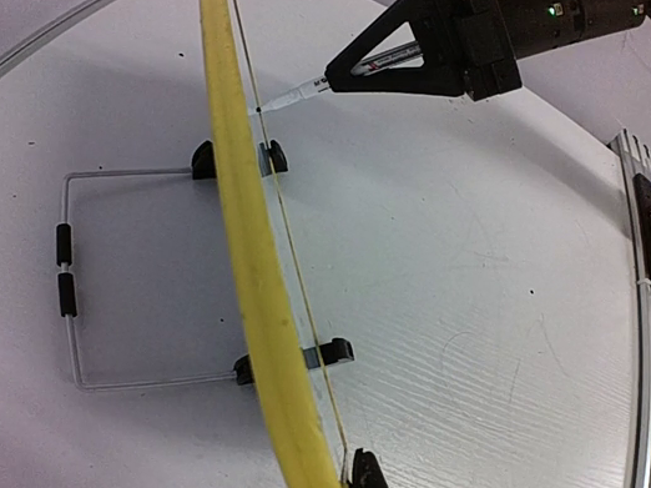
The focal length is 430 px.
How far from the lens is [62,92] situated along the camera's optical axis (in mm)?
316

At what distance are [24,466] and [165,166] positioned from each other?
9.14 inches

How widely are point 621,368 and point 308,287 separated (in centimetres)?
32.2

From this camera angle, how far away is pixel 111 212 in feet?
0.909

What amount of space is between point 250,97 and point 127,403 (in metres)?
0.275

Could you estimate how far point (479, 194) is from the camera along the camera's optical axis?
392 millimetres

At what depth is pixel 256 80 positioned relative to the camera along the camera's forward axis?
1.259 ft

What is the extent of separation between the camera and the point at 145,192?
29.3 centimetres

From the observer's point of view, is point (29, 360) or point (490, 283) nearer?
point (29, 360)

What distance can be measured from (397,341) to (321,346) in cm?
5.8

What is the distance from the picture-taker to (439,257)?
0.339 metres

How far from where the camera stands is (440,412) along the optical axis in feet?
0.889

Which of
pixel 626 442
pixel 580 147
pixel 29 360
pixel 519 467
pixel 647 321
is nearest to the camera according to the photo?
pixel 29 360

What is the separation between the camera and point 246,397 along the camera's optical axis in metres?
0.243

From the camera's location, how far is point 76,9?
1.256 feet

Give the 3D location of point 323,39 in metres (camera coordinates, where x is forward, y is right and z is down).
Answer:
(0.452, -0.004, -0.236)

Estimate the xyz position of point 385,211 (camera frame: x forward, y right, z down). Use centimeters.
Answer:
(34.6, 5.0, -2.7)

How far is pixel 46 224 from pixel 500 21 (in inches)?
12.13

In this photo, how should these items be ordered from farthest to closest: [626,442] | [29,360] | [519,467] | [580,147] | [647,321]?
[580,147]
[647,321]
[626,442]
[519,467]
[29,360]

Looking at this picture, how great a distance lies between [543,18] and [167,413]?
1.014ft

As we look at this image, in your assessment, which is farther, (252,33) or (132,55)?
(252,33)

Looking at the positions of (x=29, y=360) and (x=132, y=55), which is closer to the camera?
(x=29, y=360)

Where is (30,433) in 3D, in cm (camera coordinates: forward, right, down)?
(19.1, -17.5, 11.0)
